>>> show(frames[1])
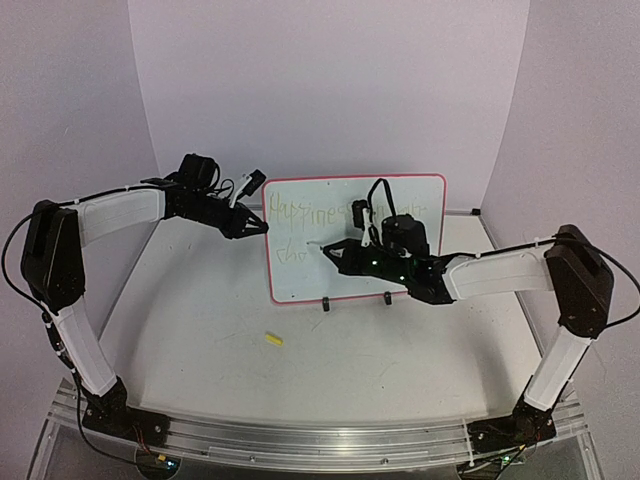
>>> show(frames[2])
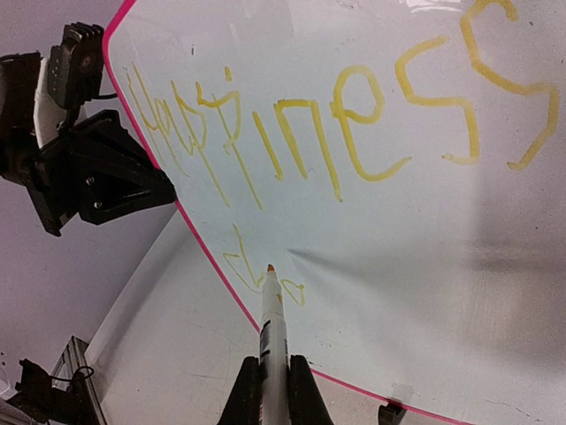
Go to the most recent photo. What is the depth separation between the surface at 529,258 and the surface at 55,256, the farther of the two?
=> 42.9 cm
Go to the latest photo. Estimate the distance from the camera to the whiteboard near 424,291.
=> 11.1 cm
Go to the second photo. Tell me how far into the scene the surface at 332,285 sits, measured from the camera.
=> 14.7 cm
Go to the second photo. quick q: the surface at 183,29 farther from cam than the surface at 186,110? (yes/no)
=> no
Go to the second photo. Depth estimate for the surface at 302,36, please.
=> 7.9 cm
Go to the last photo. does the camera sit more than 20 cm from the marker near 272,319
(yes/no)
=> no
